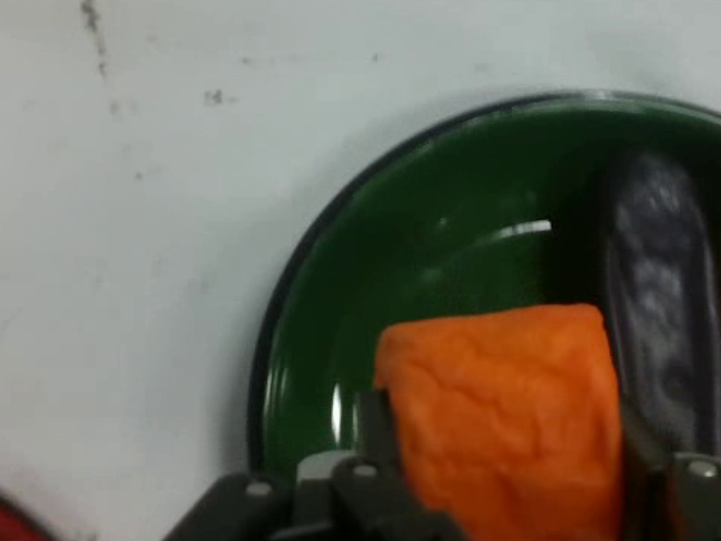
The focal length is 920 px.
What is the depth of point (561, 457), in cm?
15.5
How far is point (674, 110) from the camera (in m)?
0.32
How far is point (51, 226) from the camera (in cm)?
32.8
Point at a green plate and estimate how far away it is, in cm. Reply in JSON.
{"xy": [471, 220], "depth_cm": 32.5}
